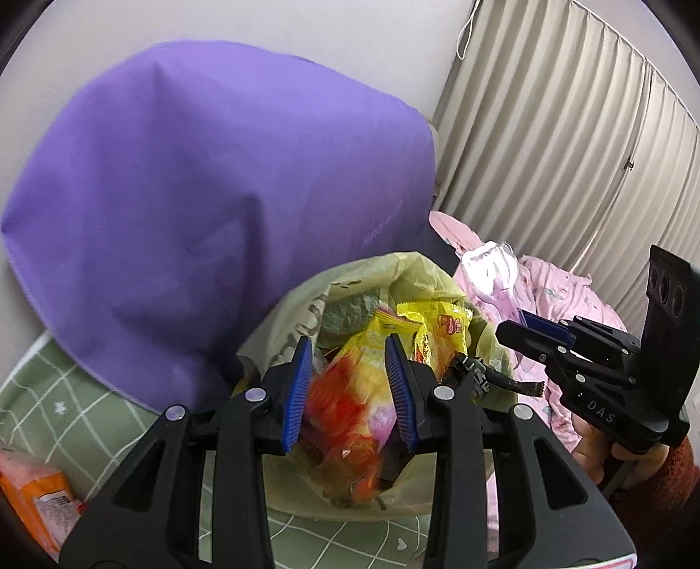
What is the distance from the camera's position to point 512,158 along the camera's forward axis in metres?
1.352

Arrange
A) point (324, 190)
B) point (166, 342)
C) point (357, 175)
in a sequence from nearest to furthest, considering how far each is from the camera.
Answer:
point (166, 342) → point (324, 190) → point (357, 175)

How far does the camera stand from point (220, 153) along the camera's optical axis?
162 millimetres

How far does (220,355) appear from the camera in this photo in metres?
0.252

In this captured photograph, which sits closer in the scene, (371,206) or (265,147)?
(265,147)

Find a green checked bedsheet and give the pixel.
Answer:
(65, 415)

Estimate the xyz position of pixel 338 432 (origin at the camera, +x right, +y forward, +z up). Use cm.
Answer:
(-0.4, 14.3, -9.0)

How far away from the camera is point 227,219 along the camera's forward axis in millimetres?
185

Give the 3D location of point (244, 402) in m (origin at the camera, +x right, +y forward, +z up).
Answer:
(-0.030, 0.071, -0.036)

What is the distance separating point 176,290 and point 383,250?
1.624 feet

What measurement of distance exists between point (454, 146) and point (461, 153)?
0.065 meters

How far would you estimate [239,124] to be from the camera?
164mm

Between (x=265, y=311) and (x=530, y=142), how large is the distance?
5.958 ft

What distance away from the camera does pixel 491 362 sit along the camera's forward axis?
21.2 cm

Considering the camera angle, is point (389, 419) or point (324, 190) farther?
point (324, 190)

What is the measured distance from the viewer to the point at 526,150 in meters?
1.273

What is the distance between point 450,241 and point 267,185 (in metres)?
1.059

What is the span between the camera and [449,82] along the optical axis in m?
1.281

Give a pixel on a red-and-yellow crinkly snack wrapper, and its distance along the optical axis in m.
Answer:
[350, 394], 0.165 m
